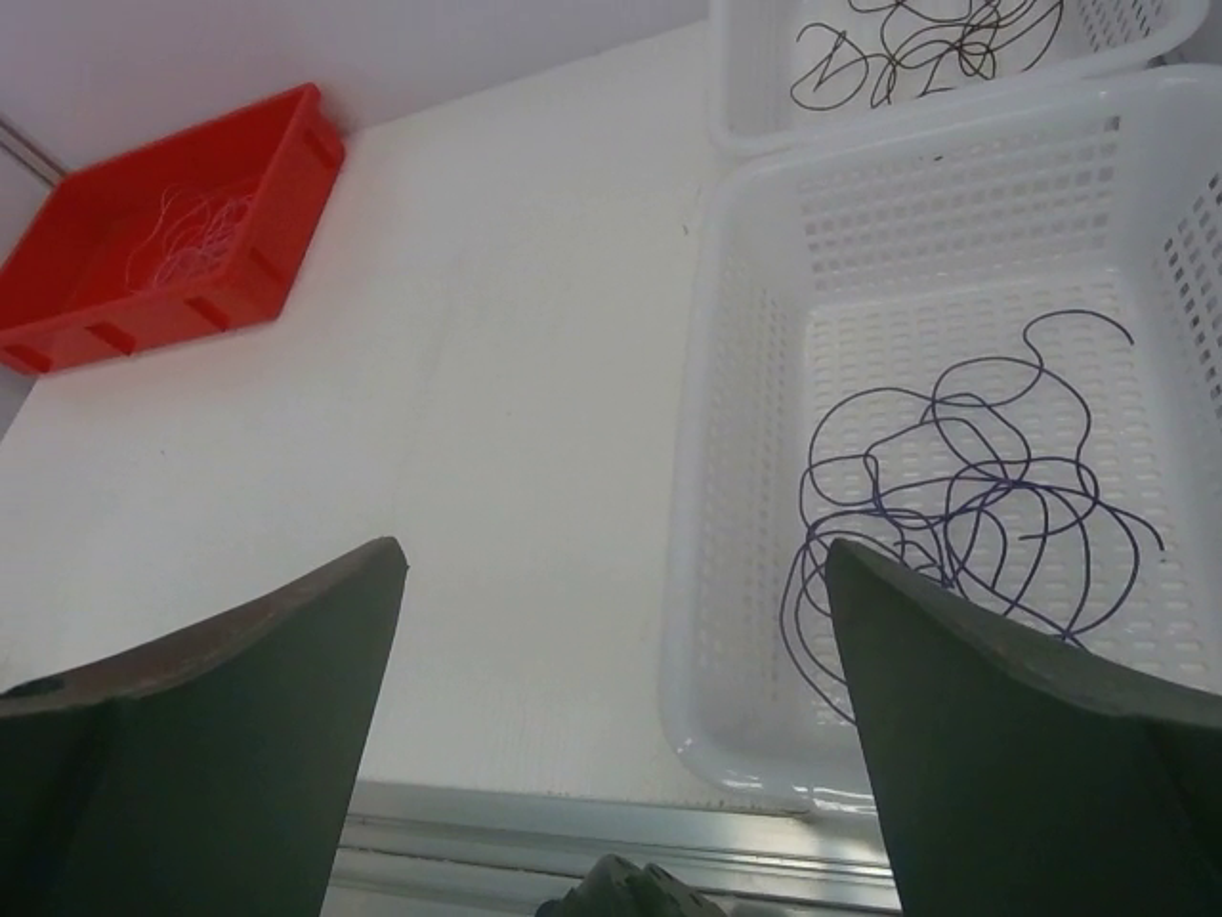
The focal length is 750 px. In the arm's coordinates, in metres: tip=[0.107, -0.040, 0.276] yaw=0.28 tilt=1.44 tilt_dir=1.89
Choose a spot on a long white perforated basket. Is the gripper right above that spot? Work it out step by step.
Long white perforated basket: at (881, 256)
Spot straight below the gripper: (808, 774)
Offset right in the picture ≈ 0.090 m
Offset up in the picture ≈ 0.291 m
Picture right, in the arm's axes = (cos(yaw), sin(yaw)) = (cos(0.28), sin(0.28)) = (0.961, 0.276)
Picture up, in the arm's axes = (-sin(yaw), cos(yaw)) = (-0.276, 0.961)
Move = offset right * picture right + offset up * picture up = 0.090 * (0.961, 0.276) + 0.291 * (-0.276, 0.961) = (0.006, 0.304) m
Goal = tip + move = (0.107, -0.040) + (0.006, 0.304) = (0.113, 0.264) m
Distance to move = sqrt(0.006^2 + 0.304^2) = 0.304 m
Lined up (within 0.02 m)? 0.304 >= 0.02, so no
